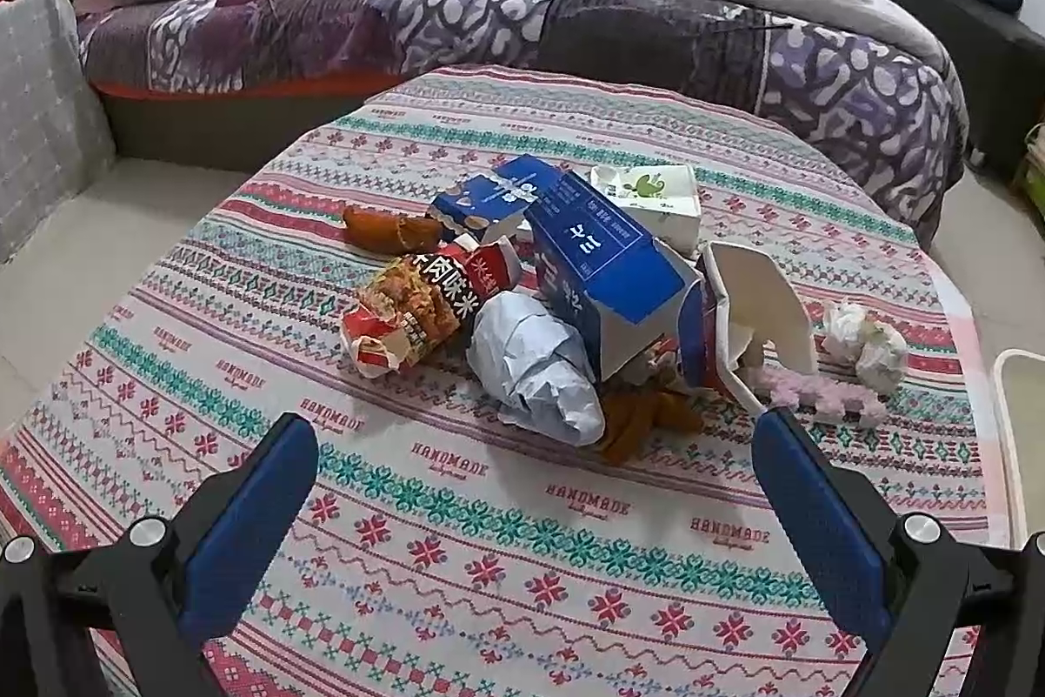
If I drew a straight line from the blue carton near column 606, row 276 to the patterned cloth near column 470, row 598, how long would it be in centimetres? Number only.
15.4
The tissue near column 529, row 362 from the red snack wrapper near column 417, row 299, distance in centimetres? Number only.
7.3
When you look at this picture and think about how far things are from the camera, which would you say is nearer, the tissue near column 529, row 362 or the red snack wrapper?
tissue
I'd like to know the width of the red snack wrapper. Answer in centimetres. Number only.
5.0
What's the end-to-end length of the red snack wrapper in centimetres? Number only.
9.7
